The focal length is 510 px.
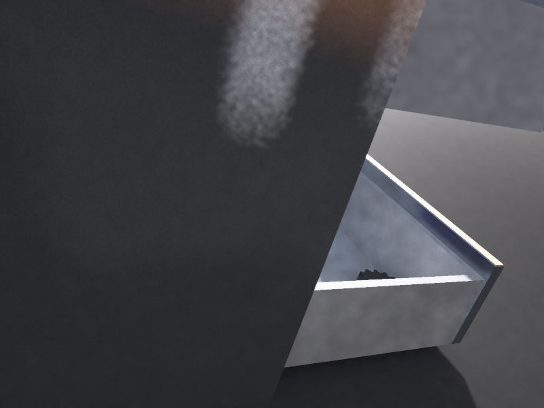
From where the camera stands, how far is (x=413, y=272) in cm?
51.3

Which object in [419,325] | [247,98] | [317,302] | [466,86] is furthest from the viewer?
[419,325]

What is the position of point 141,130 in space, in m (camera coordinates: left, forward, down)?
(0.058, 0.227, -0.033)

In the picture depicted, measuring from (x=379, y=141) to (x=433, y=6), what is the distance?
30.76 inches

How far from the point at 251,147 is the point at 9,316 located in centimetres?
14.4

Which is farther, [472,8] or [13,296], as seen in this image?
[472,8]

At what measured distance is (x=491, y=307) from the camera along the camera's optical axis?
0.58 m

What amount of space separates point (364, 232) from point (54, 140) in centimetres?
42.0

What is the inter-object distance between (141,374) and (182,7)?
212 mm

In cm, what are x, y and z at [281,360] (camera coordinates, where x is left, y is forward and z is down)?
(-0.6, 35.7, 10.9)

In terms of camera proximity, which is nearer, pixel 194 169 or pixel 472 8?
pixel 194 169

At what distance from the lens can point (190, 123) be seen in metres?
0.23

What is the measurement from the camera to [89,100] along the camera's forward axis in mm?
212

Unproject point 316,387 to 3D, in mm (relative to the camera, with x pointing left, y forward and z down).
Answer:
(-35, 401, 144)

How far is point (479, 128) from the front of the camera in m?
1.44

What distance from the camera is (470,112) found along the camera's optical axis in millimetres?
333

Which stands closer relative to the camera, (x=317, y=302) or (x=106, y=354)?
(x=106, y=354)

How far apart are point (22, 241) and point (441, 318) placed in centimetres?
35.2

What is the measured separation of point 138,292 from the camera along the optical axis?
27.4 centimetres

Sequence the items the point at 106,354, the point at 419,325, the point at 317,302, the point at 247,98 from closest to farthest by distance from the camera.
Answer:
the point at 247,98, the point at 106,354, the point at 317,302, the point at 419,325

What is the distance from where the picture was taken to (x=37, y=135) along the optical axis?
0.21 meters

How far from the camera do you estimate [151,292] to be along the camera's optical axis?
0.912 feet

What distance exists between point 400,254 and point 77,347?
0.35m
